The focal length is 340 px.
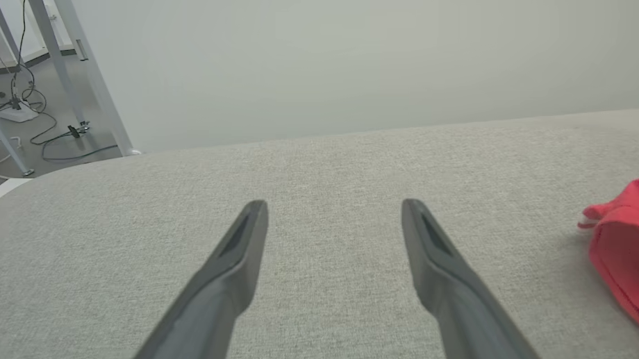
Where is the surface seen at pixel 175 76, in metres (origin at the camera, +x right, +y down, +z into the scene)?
(-0.256, -0.185, 0.602)

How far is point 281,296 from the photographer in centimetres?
21.5

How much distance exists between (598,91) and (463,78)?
0.863 feet

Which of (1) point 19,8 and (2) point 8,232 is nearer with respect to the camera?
(2) point 8,232

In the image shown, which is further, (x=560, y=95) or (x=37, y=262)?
(x=560, y=95)

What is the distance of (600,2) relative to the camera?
0.532m

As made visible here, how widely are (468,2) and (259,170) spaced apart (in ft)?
1.454

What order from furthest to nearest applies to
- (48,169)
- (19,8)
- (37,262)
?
(19,8)
(48,169)
(37,262)

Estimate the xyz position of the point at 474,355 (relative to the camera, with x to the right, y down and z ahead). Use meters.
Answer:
(0.028, 0.032, 0.060)

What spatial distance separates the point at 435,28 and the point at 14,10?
2.786m

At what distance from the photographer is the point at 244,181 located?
33.2 cm

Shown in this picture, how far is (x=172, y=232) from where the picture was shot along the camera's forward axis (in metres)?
0.276

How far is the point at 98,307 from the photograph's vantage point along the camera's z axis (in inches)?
8.69

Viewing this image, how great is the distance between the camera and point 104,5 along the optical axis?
1.760 ft

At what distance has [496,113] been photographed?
0.641 meters

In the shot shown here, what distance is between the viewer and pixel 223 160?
38.4 centimetres

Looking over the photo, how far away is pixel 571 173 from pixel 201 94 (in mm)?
570

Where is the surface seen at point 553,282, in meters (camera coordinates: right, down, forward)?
(0.147, 0.064, 0.206)

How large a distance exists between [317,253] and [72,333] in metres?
0.165

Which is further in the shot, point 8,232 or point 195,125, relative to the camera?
point 195,125

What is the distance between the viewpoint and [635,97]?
624 millimetres

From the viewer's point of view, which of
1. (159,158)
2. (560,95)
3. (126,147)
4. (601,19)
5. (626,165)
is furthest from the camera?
(126,147)

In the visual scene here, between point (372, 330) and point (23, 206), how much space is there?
0.385 metres
